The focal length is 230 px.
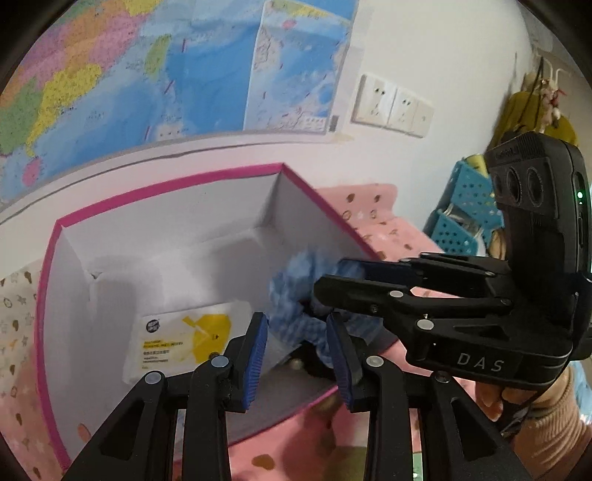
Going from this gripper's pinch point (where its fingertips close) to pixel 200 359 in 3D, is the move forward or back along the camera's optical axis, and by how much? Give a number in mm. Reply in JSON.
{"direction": "forward", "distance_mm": 36}

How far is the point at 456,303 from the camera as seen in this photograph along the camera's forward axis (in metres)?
0.08

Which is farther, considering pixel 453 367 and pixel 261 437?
pixel 261 437

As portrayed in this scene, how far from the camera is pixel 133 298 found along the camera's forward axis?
0.22m

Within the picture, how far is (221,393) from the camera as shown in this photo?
0.07 meters

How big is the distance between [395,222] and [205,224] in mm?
372

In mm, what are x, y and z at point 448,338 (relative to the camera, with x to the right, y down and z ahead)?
(53, 28, 64)

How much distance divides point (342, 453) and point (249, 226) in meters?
0.30

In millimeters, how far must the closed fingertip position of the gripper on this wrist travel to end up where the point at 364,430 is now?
113

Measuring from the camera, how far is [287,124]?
265 millimetres

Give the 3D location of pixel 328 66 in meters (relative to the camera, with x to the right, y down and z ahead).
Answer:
(0.042, -0.256, 0.219)

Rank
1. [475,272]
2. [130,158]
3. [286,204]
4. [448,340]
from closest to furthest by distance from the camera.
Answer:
1. [448,340]
2. [475,272]
3. [130,158]
4. [286,204]

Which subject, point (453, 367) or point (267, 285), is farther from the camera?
point (267, 285)

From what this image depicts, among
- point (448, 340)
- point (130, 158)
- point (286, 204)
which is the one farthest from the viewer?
point (286, 204)

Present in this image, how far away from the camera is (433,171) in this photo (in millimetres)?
549

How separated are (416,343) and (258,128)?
0.28m

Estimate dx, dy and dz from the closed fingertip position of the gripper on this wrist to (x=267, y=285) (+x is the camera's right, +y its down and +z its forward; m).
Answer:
(-0.035, -0.004, 0.143)

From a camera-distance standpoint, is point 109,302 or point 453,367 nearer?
point 453,367

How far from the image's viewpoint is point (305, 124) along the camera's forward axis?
10.94 inches

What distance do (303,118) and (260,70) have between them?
9.5 cm

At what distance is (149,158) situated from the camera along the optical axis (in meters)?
0.20

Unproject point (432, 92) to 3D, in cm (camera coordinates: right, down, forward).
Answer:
(29.0, -35.8, 32.3)

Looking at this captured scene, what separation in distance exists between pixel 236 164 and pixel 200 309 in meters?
0.19

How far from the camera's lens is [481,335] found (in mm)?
63

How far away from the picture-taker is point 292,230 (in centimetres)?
29.9

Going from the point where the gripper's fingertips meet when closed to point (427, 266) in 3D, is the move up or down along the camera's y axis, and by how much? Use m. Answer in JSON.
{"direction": "up", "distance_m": 0.031}
